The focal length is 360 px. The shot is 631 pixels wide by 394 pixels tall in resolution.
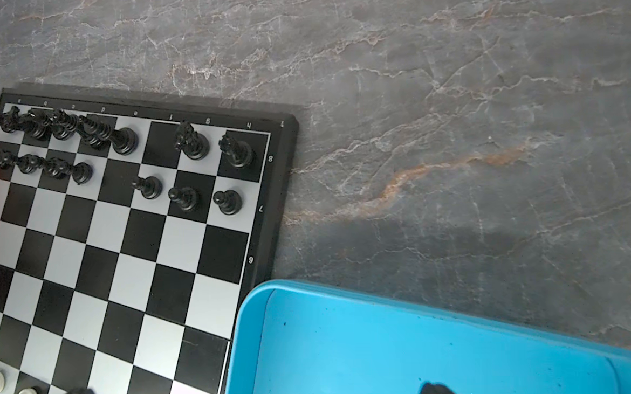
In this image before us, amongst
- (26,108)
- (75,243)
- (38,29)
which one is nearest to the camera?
(75,243)

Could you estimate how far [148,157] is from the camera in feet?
0.826

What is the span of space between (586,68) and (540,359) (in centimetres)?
15.5

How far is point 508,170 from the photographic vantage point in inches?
9.14

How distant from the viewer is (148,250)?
0.783 feet

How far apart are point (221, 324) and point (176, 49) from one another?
20.8 centimetres

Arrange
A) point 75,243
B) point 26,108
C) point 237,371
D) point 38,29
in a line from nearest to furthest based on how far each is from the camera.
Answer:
point 237,371
point 75,243
point 26,108
point 38,29

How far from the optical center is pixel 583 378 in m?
0.207

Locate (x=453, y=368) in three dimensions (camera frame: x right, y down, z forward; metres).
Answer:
(0.073, 0.089, 0.214)

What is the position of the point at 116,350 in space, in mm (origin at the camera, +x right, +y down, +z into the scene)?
(-137, 99, 229)

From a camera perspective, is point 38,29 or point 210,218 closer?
point 210,218

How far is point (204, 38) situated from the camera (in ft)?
0.925

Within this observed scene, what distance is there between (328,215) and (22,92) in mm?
287

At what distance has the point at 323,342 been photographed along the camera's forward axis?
0.738 feet

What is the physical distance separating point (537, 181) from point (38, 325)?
34.6 centimetres

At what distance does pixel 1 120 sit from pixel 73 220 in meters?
0.112

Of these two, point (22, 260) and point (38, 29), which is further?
point (38, 29)

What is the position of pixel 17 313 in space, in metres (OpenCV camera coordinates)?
(-0.231, 0.085, 0.246)

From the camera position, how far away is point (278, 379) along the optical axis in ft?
0.735

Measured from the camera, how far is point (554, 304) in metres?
0.217

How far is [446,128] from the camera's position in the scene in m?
0.241

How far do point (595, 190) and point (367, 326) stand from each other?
141mm

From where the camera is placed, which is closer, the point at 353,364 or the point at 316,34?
the point at 353,364
